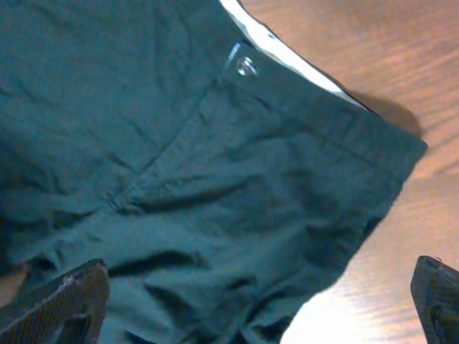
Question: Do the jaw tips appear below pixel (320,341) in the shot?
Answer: No.

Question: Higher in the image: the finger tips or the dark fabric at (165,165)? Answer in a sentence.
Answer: The dark fabric at (165,165) is higher in the image.

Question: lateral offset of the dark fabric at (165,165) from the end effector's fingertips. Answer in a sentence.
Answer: To line the gripper up with the dark fabric at (165,165), it needs to move 99 mm to the left.

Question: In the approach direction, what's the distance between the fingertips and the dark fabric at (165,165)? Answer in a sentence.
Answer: Depth-wise, along the approach, the dark fabric at (165,165) lies in front of the fingers by 229 mm.

